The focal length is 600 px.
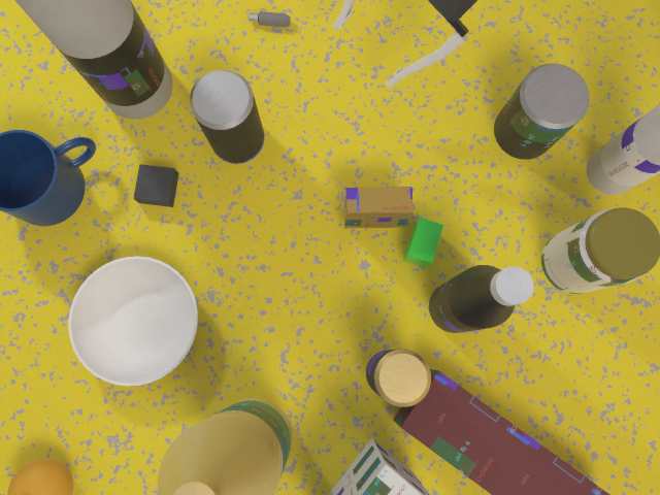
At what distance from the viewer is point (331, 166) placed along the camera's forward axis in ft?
2.412

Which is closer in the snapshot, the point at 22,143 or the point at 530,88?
the point at 530,88

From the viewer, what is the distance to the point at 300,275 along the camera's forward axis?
71.2 cm

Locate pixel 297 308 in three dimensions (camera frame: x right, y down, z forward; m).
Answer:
(-0.038, 0.072, 0.705)

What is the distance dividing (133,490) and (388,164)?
47.4cm

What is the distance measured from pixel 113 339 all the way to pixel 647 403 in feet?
2.014

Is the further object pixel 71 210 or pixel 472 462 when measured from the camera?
pixel 71 210

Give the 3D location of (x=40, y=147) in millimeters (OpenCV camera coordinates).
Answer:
(-340, -117, 711)

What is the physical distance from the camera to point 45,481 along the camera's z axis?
2.036 feet

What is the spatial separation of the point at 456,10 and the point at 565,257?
0.276m

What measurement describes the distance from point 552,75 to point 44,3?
1.618ft

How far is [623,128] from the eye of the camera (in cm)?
74.6

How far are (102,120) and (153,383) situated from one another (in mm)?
326

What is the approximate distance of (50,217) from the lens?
0.693 meters

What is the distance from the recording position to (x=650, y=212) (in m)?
0.727

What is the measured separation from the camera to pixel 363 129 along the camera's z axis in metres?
0.744

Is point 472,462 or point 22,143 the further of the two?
point 22,143

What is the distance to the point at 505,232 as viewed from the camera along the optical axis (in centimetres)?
72.2

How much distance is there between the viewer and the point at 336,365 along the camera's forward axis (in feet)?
2.278

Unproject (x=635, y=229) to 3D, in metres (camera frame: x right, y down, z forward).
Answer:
(0.297, -0.018, 0.586)

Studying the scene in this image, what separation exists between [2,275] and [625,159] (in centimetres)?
71.5
